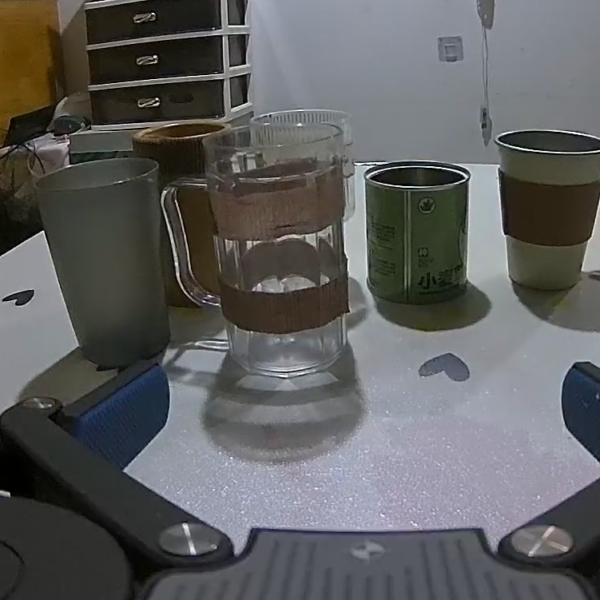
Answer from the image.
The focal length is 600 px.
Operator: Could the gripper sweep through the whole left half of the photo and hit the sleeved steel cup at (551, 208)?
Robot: no
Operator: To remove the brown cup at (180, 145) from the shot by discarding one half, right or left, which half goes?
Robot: left
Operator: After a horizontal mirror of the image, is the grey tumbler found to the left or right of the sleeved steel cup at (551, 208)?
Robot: right
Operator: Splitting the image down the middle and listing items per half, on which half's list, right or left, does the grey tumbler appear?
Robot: left
